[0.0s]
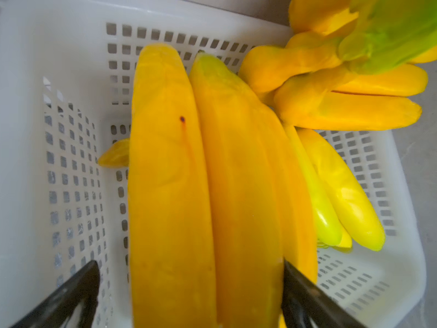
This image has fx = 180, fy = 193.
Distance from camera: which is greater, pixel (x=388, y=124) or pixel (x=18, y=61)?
pixel (x=388, y=124)
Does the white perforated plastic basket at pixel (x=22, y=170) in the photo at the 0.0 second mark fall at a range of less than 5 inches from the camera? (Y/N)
Y
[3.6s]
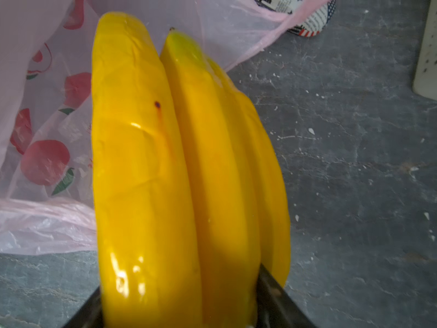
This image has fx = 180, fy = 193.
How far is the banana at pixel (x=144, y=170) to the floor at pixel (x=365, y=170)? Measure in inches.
11.4
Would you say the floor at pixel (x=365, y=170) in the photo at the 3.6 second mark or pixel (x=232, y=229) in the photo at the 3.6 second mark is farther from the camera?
floor at pixel (x=365, y=170) in the photo at the 3.6 second mark
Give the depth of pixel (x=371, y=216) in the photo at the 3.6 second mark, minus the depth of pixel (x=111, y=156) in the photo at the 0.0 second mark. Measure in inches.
4.0
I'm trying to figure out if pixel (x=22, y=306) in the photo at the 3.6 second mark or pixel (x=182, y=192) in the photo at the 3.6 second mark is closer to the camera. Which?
pixel (x=182, y=192) in the photo at the 3.6 second mark
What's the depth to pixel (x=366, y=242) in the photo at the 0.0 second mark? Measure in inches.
8.1
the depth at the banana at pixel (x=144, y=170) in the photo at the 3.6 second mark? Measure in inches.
2.2
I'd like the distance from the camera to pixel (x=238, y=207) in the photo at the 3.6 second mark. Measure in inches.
2.9
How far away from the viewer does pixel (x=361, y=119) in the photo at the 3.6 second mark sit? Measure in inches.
10.5
